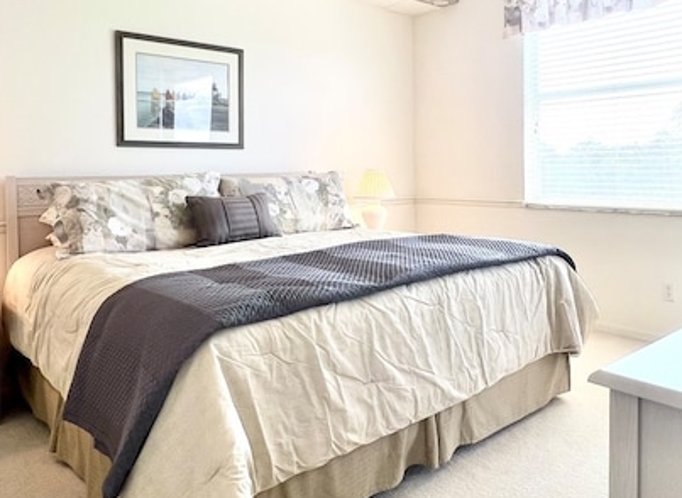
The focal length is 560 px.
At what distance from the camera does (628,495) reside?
842 millimetres

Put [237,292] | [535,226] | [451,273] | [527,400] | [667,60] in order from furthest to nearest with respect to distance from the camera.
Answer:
[535,226]
[667,60]
[527,400]
[451,273]
[237,292]

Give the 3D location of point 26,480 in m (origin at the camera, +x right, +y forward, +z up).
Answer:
(-1.16, 2.21, -0.85)

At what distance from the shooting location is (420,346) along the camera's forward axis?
1995mm

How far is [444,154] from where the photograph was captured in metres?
4.69

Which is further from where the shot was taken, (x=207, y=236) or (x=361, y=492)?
(x=207, y=236)

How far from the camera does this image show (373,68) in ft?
15.1

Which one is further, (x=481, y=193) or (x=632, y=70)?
(x=481, y=193)

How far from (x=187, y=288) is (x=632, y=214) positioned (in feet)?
9.63

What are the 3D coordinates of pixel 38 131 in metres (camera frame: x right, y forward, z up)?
(-1.65, 3.12, 0.65)

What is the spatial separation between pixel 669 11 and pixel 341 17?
231cm

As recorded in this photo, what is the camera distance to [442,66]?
4.60m

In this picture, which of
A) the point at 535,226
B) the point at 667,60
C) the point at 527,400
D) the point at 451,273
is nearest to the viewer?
the point at 451,273

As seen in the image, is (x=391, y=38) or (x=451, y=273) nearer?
(x=451, y=273)

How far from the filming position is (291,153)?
4.16m

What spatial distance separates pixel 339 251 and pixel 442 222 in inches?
95.2

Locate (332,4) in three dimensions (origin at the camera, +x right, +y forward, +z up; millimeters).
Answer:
(-63, 4275, 1909)

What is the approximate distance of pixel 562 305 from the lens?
2.59 meters

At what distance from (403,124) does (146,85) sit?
2.25 m

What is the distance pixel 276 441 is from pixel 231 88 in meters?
2.77

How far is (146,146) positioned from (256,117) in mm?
813

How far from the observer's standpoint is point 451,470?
7.12ft

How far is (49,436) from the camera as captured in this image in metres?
2.51
